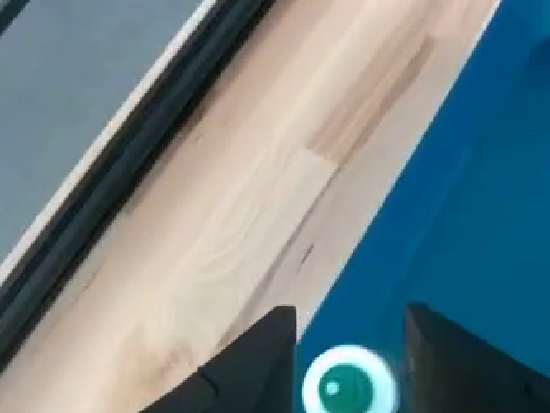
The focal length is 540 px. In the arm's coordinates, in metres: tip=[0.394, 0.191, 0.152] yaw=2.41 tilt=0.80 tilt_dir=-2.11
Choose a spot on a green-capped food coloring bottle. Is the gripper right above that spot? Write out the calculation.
Green-capped food coloring bottle: pixel (349, 394)
Going straight down, the gripper lands at: (373, 373)
Error right in the image ~ -0.007 m
Error up in the image ~ -0.005 m
Image right, in the arm's axes = (cos(yaw), sin(yaw)) = (cos(2.41), sin(2.41)) = (-0.744, 0.668)
Image up, in the arm's axes = (-sin(yaw), cos(yaw)) = (-0.668, -0.744)
Move = error right * image right + error up * image up = -0.007 * (-0.744, 0.668) + (-0.005) * (-0.668, -0.744) = (0.009, -0.001) m
Goal = tip + move = (0.394, 0.191) + (0.009, -0.001) = (0.403, 0.190) m
Distance to move = sqrt(0.009**2 + (-0.001)**2) = 0.009 m
Lined up (within 0.02 m)? 0.009 < 0.02, so yes
